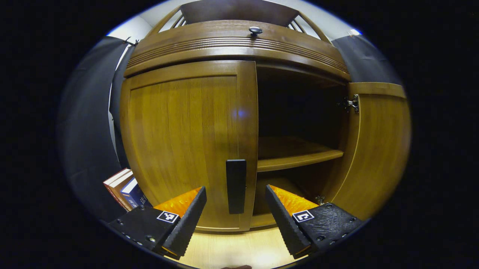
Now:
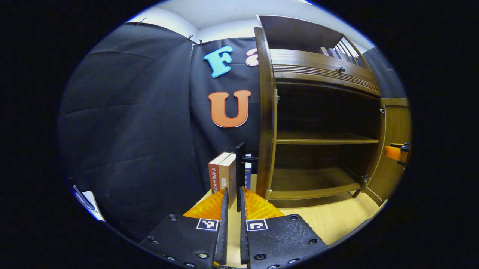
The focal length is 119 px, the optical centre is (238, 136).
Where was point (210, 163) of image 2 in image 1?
[104, 183]
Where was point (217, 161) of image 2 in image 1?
[109, 182]
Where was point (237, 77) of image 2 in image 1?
hidden
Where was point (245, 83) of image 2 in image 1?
hidden
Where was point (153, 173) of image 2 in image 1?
[93, 188]
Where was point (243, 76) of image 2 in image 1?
hidden
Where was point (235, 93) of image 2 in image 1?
hidden
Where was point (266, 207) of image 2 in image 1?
on the gripper
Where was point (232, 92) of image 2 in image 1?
hidden
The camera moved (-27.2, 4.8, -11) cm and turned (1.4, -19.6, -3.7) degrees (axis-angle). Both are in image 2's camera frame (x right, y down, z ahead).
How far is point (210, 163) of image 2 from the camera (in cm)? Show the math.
Same point in image 1: (104, 183)
Lens distortion: too large to triangulate
Estimated depth: about 39.7 cm
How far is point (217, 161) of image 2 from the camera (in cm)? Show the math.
Same point in image 1: (109, 182)
Lens distortion: too large to triangulate
Estimated depth: about 41.2 cm
